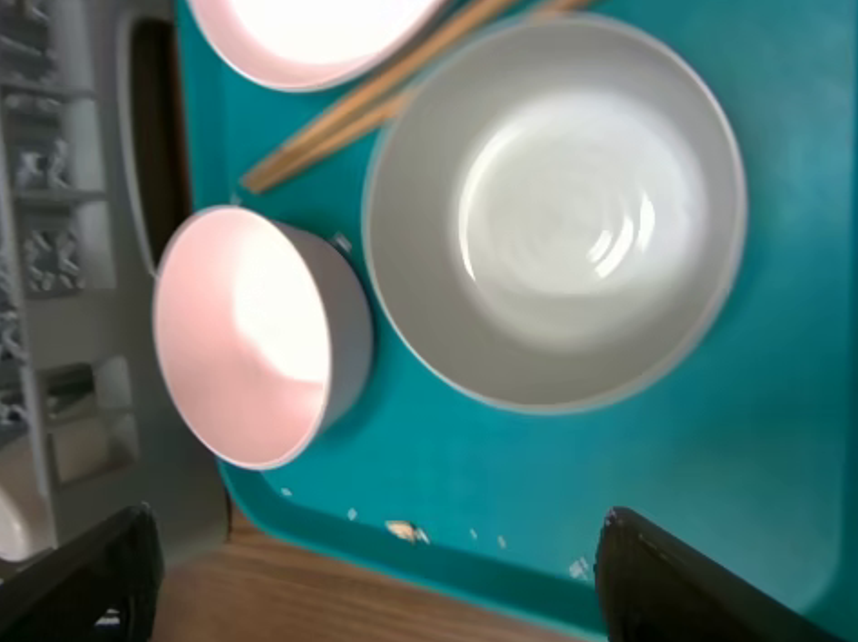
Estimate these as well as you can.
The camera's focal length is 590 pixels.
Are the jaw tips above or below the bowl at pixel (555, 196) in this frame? below
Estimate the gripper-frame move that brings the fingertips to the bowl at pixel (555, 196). 66 millimeters to the right, 23 millimeters up, 147 millimeters forward
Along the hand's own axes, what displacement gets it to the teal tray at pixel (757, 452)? 126 millimeters to the right, 49 millimeters down, 88 millimeters forward
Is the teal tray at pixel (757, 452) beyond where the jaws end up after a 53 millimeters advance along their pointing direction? yes
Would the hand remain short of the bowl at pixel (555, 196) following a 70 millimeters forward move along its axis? yes
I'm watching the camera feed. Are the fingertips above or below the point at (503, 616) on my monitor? above
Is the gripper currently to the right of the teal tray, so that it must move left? no
